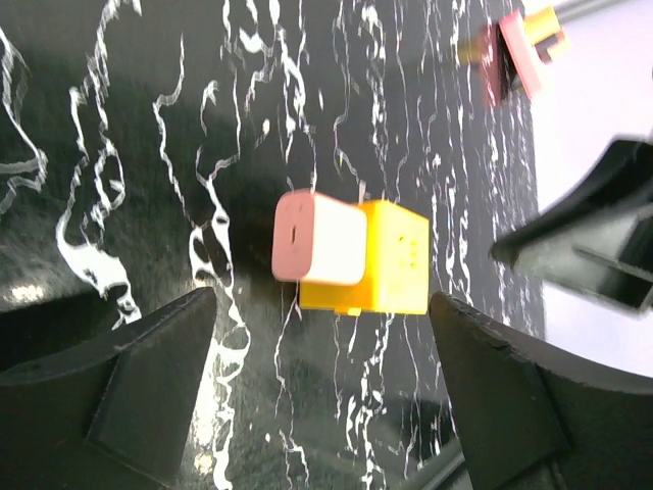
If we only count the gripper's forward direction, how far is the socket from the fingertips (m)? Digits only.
0.057

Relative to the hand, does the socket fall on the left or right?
right

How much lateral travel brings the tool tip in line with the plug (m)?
0.002 to the left

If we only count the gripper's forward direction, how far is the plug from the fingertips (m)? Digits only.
0.041

